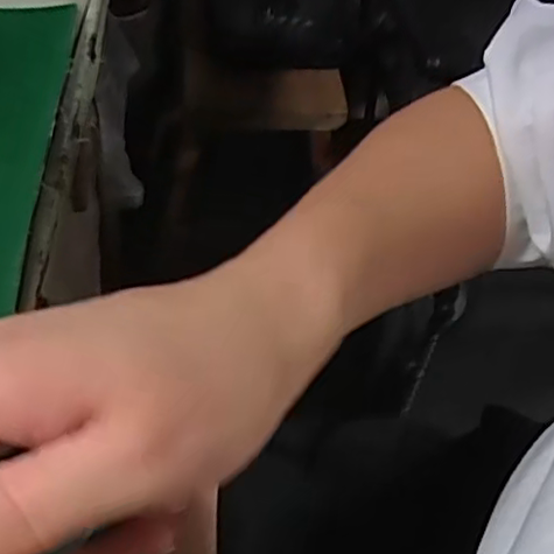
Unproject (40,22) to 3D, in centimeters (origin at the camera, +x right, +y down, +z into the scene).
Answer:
(-13.5, -14.5, 40.2)

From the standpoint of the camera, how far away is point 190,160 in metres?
1.033

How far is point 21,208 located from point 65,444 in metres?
0.171

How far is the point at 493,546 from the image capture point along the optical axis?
327 millimetres

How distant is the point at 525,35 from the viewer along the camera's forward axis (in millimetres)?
327

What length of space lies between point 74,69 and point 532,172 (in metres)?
0.236

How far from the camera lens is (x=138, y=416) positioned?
162mm

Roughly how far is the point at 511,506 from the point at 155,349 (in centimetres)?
22.4

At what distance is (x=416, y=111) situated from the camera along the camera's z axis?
1.078 feet

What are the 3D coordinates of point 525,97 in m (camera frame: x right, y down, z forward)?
(0.100, -0.073, 0.302)

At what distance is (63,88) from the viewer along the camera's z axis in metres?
0.359

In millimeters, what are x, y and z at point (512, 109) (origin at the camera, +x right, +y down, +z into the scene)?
(96, -69, 305)

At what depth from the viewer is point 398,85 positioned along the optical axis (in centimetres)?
91.7

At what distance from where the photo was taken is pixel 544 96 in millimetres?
294

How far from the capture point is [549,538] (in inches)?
8.65
